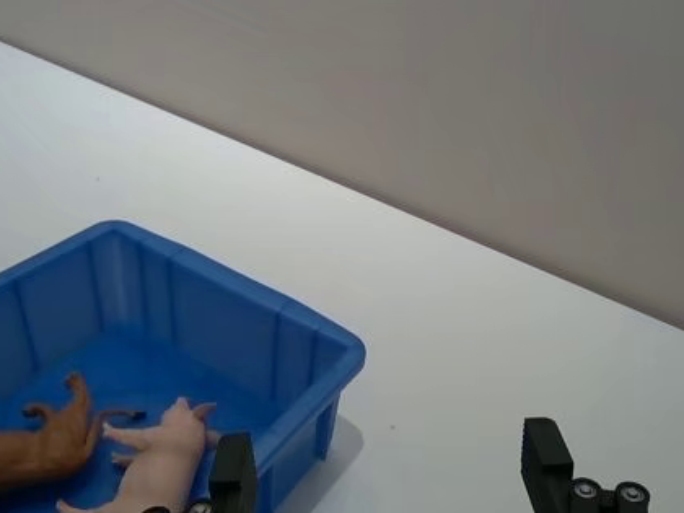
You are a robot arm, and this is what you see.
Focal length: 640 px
**In this picture, how far from the camera is the spot at (639, 287)?**
48 cm

**Is the spot at (559, 481) nearer to the camera than the spot at (51, 238), or the other way round?**
the spot at (559, 481)

**farther from camera: the spot at (650, 381) than the spot at (473, 108)?**
no

**So how far away from us is the spot at (109, 471) in this picture?**
32 cm

**I need the actual distance from the spot at (473, 108) to the spot at (51, 238), not the on-screen one.**
33 cm

